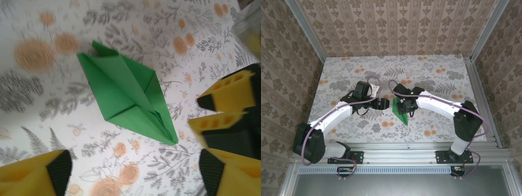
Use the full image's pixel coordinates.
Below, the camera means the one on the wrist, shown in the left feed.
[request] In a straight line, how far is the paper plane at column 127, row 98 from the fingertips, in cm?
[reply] 15.4 centimetres from the fingertips.
